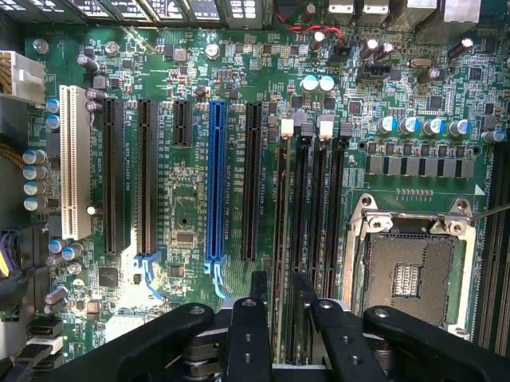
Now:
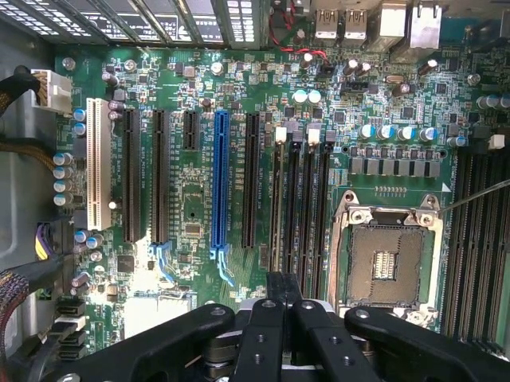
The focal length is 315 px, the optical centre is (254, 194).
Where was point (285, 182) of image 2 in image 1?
[292, 184]
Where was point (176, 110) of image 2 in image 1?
[165, 100]
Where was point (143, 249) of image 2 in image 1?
[127, 261]
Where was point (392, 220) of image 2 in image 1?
[416, 227]
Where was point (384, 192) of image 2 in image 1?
[407, 195]
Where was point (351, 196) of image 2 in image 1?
[368, 201]
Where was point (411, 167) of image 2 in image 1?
[440, 166]
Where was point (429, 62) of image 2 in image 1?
[464, 41]
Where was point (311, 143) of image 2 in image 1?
[322, 138]
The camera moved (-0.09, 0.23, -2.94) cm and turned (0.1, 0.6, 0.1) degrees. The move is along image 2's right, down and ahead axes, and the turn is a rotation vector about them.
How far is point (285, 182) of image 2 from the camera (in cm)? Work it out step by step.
Match in image 1: (292, 184)
Lens distortion: small
With the camera's turn undone = (292, 184) rotated by (-0.1, -0.6, -0.1) degrees = (289, 184)
Parallax in x = 289 - 285 = 4 px, too small to triangulate
Depth: about 21.1 cm
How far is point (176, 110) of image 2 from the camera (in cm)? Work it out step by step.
Match in image 1: (165, 100)
Lens distortion: small
With the camera's turn undone = (165, 100) rotated by (-0.1, -0.6, -0.1) degrees = (161, 100)
Parallax in x = 161 - 176 = -15 px
Pixels from centre = 161 - 254 = -93 px
Depth = (focal length * move right - pixels from centre * move ahead) / parallax = (315 * (-0.09) - (-93) * (-2.94)) / (-15) = (-28.35 - 273.42) / (-15) = -301.77 / (-15) = 20.1 cm
